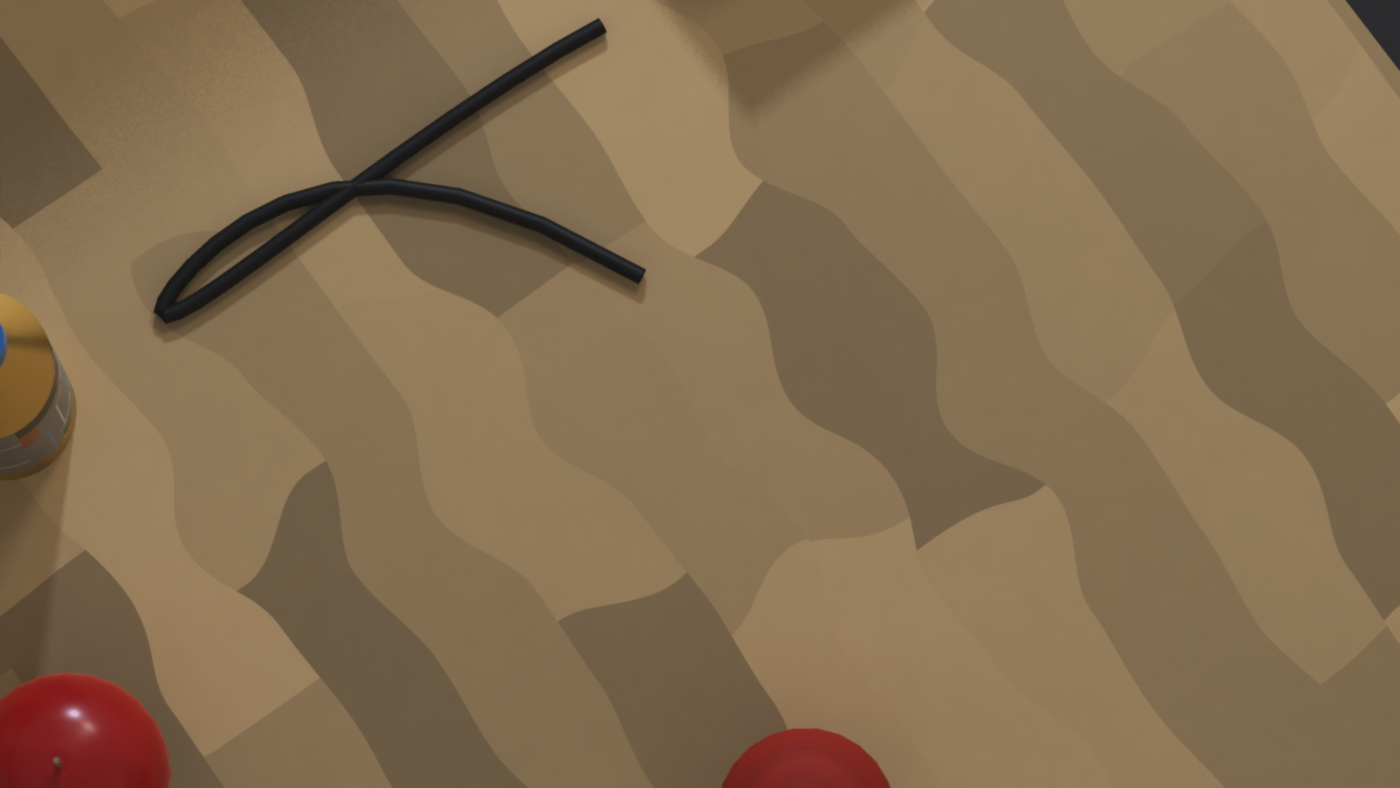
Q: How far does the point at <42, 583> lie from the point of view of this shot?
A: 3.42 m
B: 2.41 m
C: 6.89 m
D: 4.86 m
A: B: 2.41 m
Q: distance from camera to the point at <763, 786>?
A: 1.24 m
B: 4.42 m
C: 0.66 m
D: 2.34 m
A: D: 2.34 m
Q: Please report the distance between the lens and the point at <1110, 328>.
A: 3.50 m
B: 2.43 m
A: B: 2.43 m
